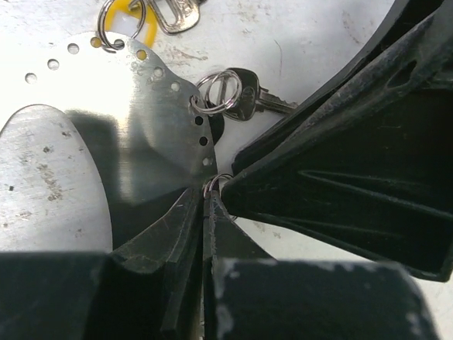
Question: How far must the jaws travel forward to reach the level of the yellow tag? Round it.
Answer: 5 cm or so.

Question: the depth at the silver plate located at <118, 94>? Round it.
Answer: That's 14 cm.

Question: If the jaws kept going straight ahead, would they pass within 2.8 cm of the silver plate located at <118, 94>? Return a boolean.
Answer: False

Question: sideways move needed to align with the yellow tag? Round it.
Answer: From here, 3 cm to the left.

